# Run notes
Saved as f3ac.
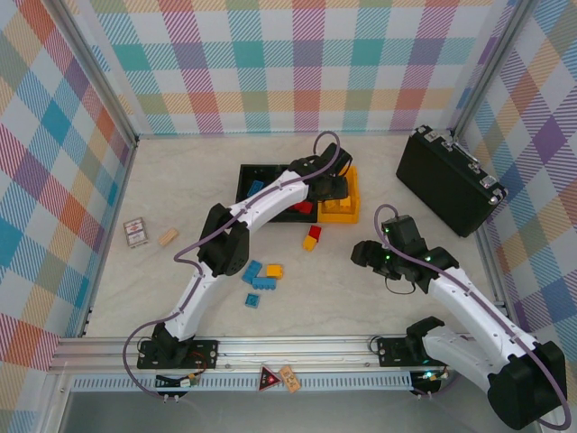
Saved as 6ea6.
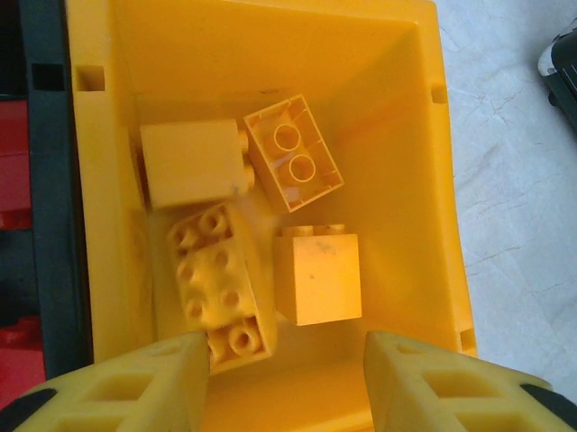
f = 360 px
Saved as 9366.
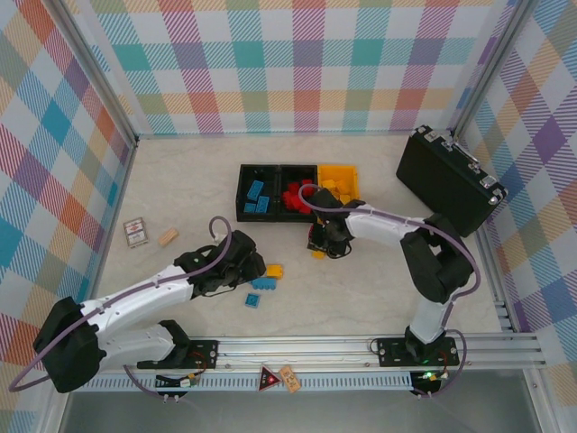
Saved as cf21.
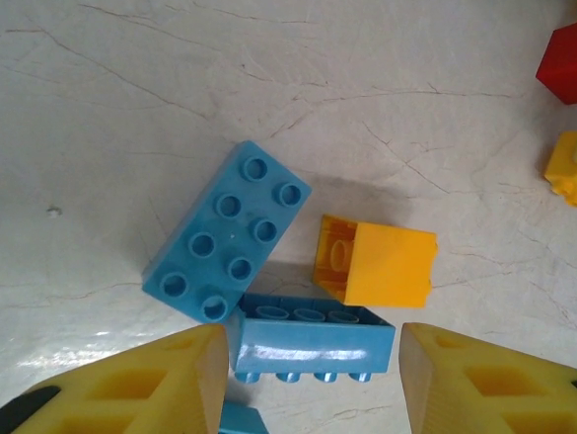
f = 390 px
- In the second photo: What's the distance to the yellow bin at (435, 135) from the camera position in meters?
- 0.126 m.
